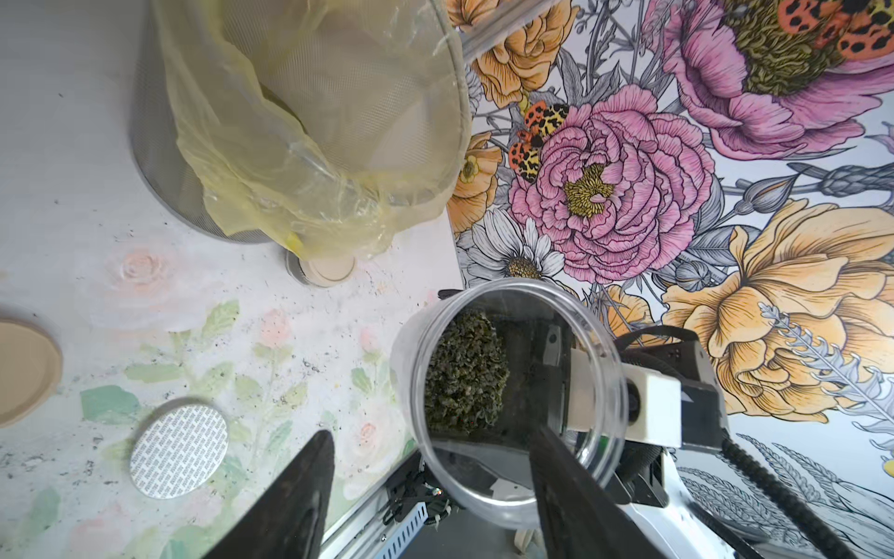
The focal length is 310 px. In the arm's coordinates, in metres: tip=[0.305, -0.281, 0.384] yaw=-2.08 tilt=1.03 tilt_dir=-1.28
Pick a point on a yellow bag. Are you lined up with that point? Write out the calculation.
Yellow bag: pixel (318, 94)
Where the gripper would land if lowered vertically: (173, 368)
Error right in the image ≈ 0.098 m
Error up in the image ≈ 0.326 m
Image right, in the arm's axes = (cos(yaw), sin(yaw)) = (cos(-2.08), sin(-2.08)) = (-0.487, -0.873)
Image up, in the arm's axes = (-sin(yaw), cos(yaw)) = (0.873, -0.487)
Move = error right × image right + error up × image up = 0.098 × (-0.487, -0.873) + 0.326 × (0.873, -0.487) = (0.237, -0.244) m
New position = tip + move = (0.305, -0.281) + (0.237, -0.244) = (0.542, -0.525) m
Length of the move = √(0.237² + (-0.244)²) = 0.340 m
Lined up (within 0.02 m)? 0.340 ≥ 0.02, so no
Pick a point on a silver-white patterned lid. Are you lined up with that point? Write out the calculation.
Silver-white patterned lid: pixel (181, 447)
Where the gripper would land if lowered vertically: (173, 368)
Error right in the image ≈ 0.015 m
Error up in the image ≈ -0.075 m
Image right, in the arm's axes = (cos(yaw), sin(yaw)) = (cos(-2.08), sin(-2.08)) = (-0.487, -0.873)
Image up, in the arm's axes = (-sin(yaw), cos(yaw)) = (0.873, -0.487)
Move = error right × image right + error up × image up = 0.015 × (-0.487, -0.873) + (-0.075) × (0.873, -0.487) = (-0.073, 0.023) m
New position = tip + move = (0.305, -0.281) + (-0.073, 0.023) = (0.232, -0.258) m
Length of the move = √((-0.073)² + 0.023²) = 0.077 m
Lined up (within 0.02 m)? 0.077 ≥ 0.02, so no
